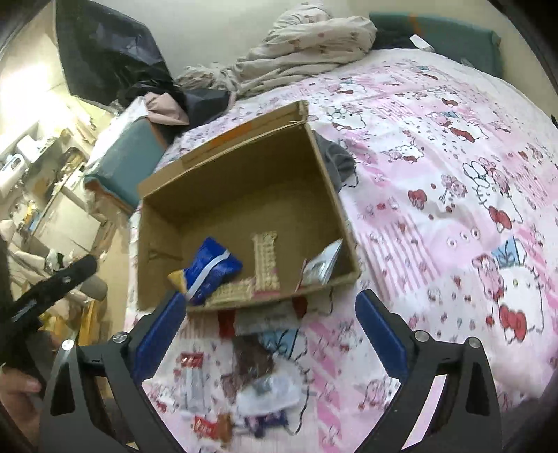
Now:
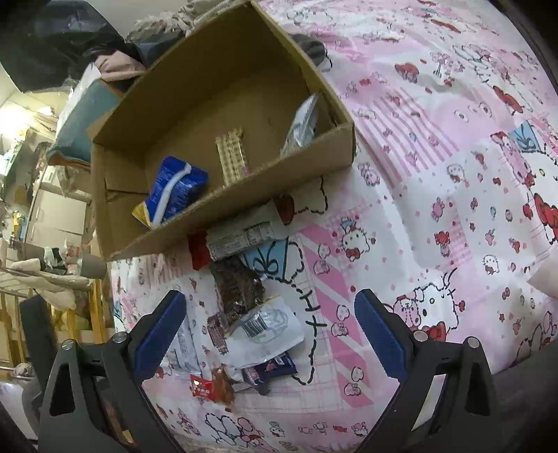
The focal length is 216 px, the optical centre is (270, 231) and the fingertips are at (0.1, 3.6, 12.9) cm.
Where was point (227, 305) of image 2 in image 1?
[242, 370]
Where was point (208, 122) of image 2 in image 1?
[246, 216]
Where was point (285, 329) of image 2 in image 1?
[285, 393]
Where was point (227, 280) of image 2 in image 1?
[244, 351]
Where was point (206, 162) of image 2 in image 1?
[241, 252]
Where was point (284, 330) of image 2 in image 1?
[285, 393]
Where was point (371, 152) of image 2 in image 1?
[372, 273]
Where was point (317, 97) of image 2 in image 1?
[342, 243]
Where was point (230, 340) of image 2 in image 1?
[240, 395]
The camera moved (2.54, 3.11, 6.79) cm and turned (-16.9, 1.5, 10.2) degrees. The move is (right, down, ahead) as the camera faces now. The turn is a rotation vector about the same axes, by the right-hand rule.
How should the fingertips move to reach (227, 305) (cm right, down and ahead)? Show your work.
Match in image 1: (242, 370)
Lens distortion: too large to triangulate
Depth ≈ 19.5 cm
Right of the camera ≈ -4.1 cm
Down from the camera ≈ 7.0 cm
From the fingertips = (right, down, depth) − fingertips = (-4.1, 7.0, 19.5) − (0.1, 3.6, 12.9) = (-4.2, 3.4, 6.6) cm
Would the fingertips close on that exact spot? no
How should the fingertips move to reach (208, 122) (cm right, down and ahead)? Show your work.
Match in image 1: (246, 216)
Lens distortion: too large to triangulate
Depth ≈ 25.1 cm
Right of the camera ≈ -8.2 cm
Down from the camera ≈ -14.5 cm
From the fingertips = (right, down, depth) − fingertips = (-8.2, -14.5, 25.1) − (0.1, 3.6, 12.9) = (-8.3, -18.1, 12.2) cm
Would the fingertips close on that exact spot? no
